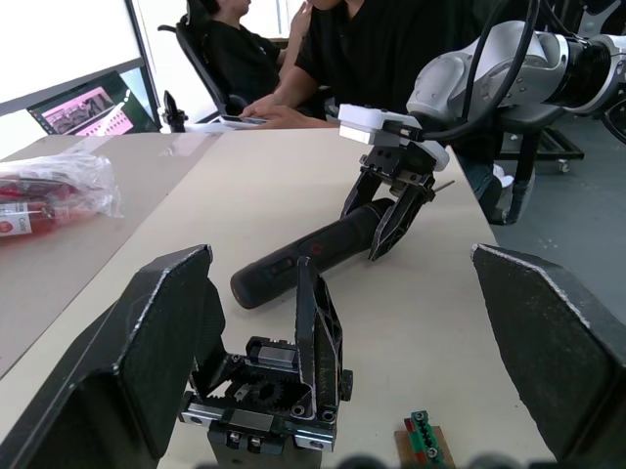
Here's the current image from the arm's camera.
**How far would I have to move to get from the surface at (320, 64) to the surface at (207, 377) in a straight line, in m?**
0.988

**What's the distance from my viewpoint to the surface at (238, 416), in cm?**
16.8

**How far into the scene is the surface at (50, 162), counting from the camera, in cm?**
47.6

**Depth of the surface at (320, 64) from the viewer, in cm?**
101.4

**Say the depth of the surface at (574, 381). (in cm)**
6.3

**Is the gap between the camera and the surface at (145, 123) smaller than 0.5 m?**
No.

